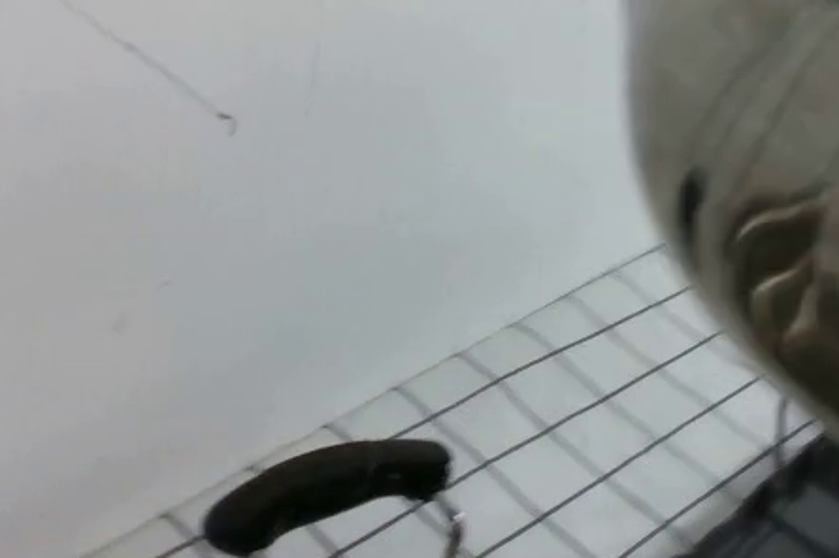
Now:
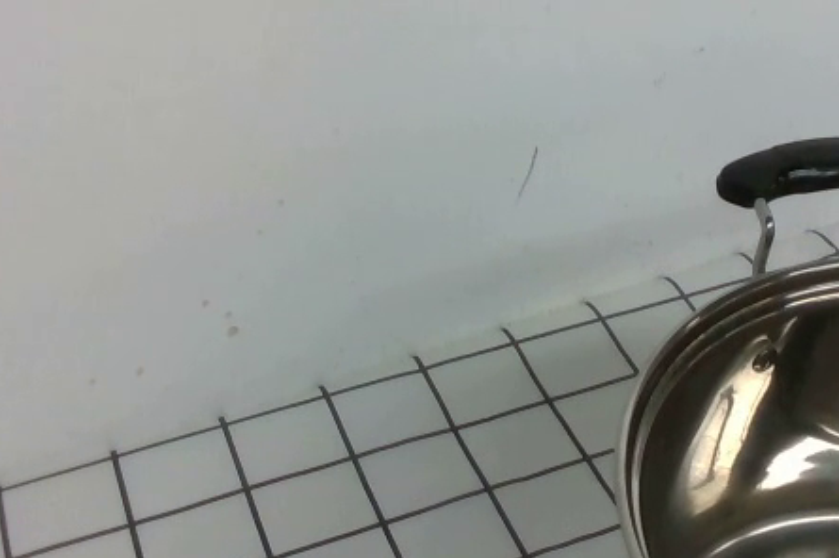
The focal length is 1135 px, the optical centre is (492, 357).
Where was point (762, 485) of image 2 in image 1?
out of view
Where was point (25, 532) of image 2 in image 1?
out of view
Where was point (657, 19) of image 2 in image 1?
[120, 261]
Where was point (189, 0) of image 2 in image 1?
out of view
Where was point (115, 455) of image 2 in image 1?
out of view
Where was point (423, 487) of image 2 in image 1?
out of view
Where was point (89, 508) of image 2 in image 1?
out of view
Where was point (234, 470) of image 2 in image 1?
out of view
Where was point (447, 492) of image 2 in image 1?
out of view
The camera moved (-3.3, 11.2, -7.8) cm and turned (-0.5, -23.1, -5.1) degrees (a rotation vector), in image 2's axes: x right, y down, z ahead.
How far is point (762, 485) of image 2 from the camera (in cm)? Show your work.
Same point in image 1: out of view, so can't triangulate
Depth by eye ~ 46.5 cm
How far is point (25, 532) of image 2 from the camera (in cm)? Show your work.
Same point in image 1: out of view, so can't triangulate
Depth by eye ~ 50.5 cm
